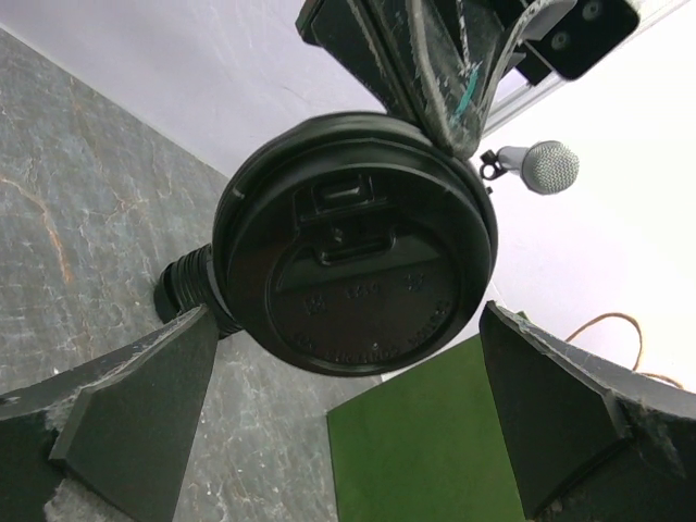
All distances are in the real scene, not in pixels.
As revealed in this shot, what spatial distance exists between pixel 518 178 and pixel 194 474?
69.2 centimetres

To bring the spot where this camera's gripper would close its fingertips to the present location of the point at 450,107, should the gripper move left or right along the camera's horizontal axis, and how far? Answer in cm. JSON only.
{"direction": "right", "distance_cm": 2.9}

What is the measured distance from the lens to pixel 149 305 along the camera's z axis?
0.44m

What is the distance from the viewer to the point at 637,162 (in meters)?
0.74

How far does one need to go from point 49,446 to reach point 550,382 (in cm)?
9.1

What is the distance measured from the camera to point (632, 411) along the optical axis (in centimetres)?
7.1

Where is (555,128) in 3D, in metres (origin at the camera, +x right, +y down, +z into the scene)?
(0.358, -0.228, 0.806)

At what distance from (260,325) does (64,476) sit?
75 mm

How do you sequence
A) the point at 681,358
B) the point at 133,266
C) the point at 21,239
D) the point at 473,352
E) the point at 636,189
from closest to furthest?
1. the point at 21,239
2. the point at 133,266
3. the point at 473,352
4. the point at 681,358
5. the point at 636,189

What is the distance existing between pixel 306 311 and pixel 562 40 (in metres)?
0.20

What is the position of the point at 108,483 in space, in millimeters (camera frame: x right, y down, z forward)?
(-43, 40, 85)

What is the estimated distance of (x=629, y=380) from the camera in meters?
0.09

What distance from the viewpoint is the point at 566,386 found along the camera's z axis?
91mm

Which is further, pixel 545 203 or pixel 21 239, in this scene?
pixel 545 203

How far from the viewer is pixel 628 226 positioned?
0.72 metres

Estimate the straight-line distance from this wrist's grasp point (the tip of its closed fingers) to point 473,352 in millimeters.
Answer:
399

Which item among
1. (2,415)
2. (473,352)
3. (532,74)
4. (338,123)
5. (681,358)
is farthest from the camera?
(681,358)

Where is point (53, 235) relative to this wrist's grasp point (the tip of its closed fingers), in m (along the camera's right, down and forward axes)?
(-0.246, -0.039, 0.244)

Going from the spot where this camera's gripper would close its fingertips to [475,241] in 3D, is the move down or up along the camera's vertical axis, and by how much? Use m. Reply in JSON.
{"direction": "up", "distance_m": 0.023}

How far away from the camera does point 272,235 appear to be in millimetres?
127

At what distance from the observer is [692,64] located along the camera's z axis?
734 mm

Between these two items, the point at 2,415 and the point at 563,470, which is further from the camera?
the point at 563,470

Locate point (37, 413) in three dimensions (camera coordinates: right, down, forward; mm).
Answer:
(-45, 22, 69)

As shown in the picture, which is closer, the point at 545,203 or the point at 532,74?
the point at 532,74

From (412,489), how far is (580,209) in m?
0.53

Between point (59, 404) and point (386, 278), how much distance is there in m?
0.09

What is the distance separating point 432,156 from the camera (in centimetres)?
12.8
